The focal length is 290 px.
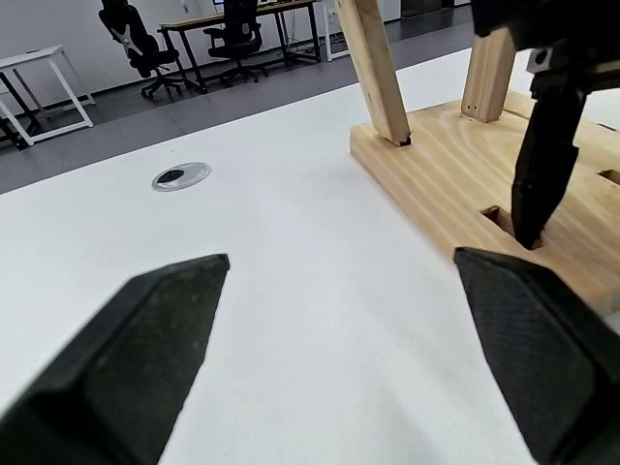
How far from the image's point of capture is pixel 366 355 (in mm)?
149

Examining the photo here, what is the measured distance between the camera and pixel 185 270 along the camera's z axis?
0.07 metres

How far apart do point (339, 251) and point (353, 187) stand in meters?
0.09

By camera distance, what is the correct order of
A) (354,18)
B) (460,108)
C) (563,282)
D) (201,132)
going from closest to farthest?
(563,282), (354,18), (460,108), (201,132)

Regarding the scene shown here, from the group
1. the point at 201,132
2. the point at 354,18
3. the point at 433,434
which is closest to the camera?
the point at 433,434

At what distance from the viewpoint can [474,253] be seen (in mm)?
87

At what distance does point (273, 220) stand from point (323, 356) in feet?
0.44

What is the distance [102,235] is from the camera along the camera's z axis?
0.862 ft

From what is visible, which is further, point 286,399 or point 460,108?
point 460,108

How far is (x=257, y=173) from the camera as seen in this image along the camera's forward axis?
32.1 cm

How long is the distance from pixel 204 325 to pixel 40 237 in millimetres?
299

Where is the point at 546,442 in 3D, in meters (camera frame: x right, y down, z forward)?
(0.044, 0.039, 0.058)

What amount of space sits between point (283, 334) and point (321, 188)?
0.529 feet

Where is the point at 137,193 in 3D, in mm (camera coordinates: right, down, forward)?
(-205, -59, 316)

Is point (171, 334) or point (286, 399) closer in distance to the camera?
point (171, 334)

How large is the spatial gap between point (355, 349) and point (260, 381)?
50 millimetres

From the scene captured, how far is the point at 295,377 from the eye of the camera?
14.5 centimetres

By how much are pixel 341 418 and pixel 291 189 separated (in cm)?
21.4

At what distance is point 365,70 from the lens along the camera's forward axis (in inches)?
8.77

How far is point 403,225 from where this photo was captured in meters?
0.23

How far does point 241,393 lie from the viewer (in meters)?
0.14

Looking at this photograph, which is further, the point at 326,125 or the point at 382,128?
the point at 326,125

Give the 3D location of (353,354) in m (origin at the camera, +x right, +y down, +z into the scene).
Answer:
(0.013, 0.054, 0.150)
